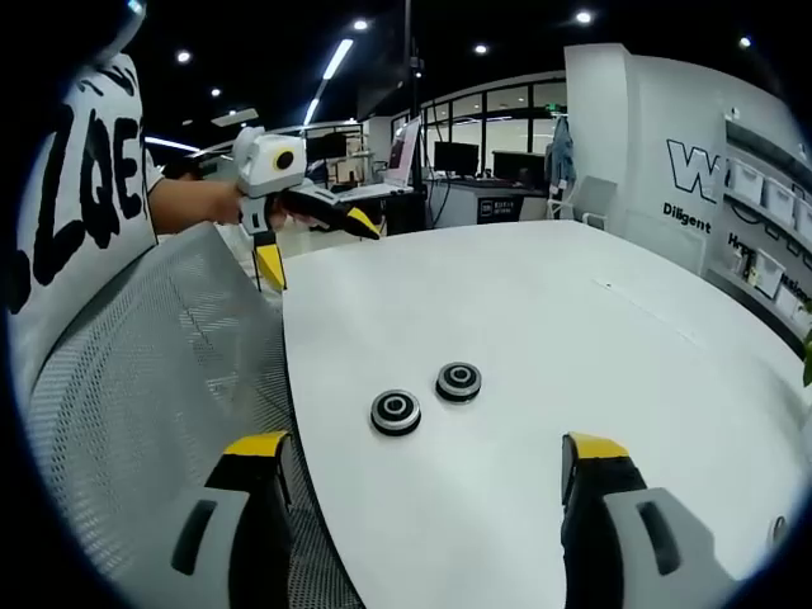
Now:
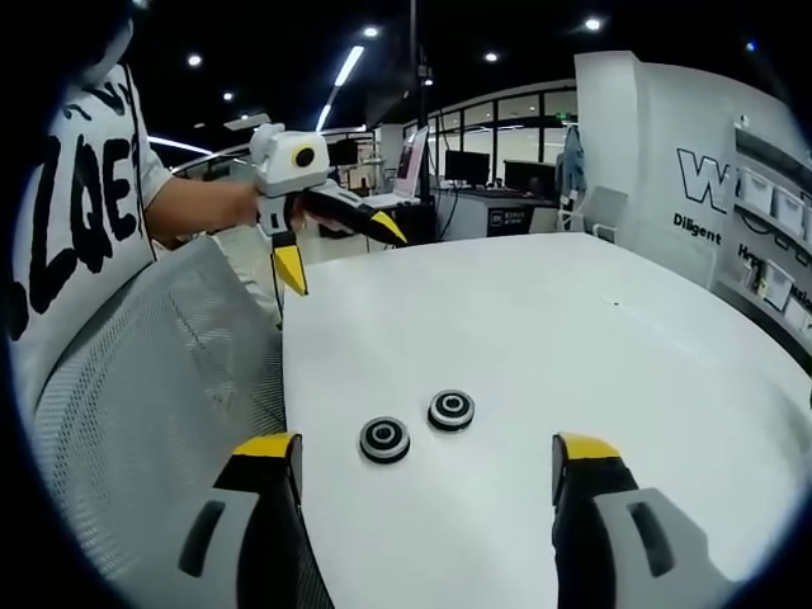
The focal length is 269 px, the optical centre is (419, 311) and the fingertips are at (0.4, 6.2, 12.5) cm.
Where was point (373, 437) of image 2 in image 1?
[385, 409]
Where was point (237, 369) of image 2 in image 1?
[240, 357]
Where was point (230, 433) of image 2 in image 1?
[233, 421]
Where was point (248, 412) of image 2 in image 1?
[251, 403]
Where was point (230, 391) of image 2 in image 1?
[234, 381]
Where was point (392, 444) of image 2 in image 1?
[404, 416]
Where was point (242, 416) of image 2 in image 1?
[246, 407]
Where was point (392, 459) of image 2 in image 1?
[403, 431]
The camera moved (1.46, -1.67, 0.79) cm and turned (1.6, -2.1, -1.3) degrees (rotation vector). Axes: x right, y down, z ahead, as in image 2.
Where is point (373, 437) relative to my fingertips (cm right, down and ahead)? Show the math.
In image 1: (385, 409)
Lens distortion: too large to triangulate
Depth ≈ 20.8 cm
Right of the camera ≈ -3.9 cm
Down from the camera ≈ 10.7 cm
From the fingertips = (right, down, depth) - fingertips = (-3.9, 10.7, 20.8) - (0.4, 6.2, 12.5) = (-4.3, 4.5, 8.3) cm
If I closed now, would that point be between the fingertips? no
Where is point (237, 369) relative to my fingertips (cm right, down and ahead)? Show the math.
In image 1: (240, 357)
Lens distortion: too large to triangulate
Depth ≈ 25.0 cm
Right of the camera ≈ -20.7 cm
Down from the camera ≈ 6.7 cm
From the fingertips = (right, down, depth) - fingertips = (-20.7, 6.7, 25.0) - (0.4, 6.2, 12.5) = (-21.1, 0.5, 12.5) cm
If I closed now, would that point be between the fingertips? no
